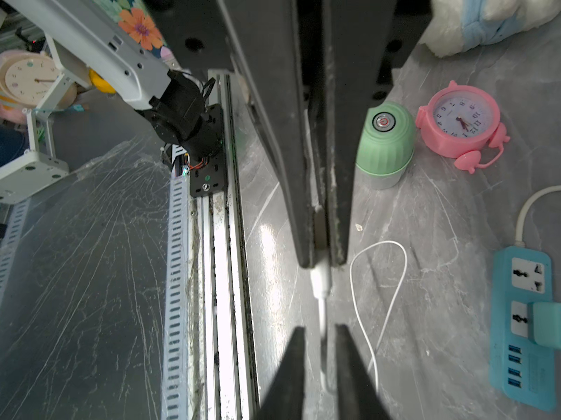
[request] I need to know: is the pink alarm clock at column 463, row 116 over 61 centimeters from the camera?
[reply] no
[request] Estimate the real-world distance between the pink alarm clock at column 463, row 116 and the meat grinder at column 385, row 142. Report lengths in centimeters. No need to be exact. Use a full sentence.
[reply] Taking depth into account, the pink alarm clock at column 463, row 116 and the meat grinder at column 385, row 142 are 18 centimeters apart.
[request] Of the point at column 319, row 260 and the meat grinder at column 385, row 142, which has the smaller depth? Use a full sentence.
[reply] Comparing how far the point at column 319, row 260 and the meat grinder at column 385, row 142 are from the camera, the nearer is the point at column 319, row 260.
[request] For this photo, is the point at column 425, row 223 or the point at column 41, row 92 closer to the camera? Use a full sentence.
[reply] Looking at the point at column 425, row 223 and the point at column 41, row 92, what sits nearer the lens is the point at column 425, row 223.
[request] Camera distance of the point at column 87, row 248, in centimeters? No need to be exact. Use a full sentence.
[reply] The depth at the point at column 87, row 248 is 51 centimeters.
[request] How much distance lies between the point at column 172, row 81 and the point at column 295, row 75, point to point, in centimeters? No need to be exact. Use a full sentence.
[reply] The distance of the point at column 172, row 81 from the point at column 295, row 75 is about 38 centimeters.
[request] Would you say the point at column 295, row 75 sits under 4.4 centimeters away from the camera?
[reply] no
[request] Measure how far the point at column 41, row 92 and the point at column 319, row 260 are from each other. Report lengths in centimeters. No need to be exact. Use a full sentence.
[reply] The vector from the point at column 41, row 92 to the point at column 319, row 260 has a length of 87 centimeters.
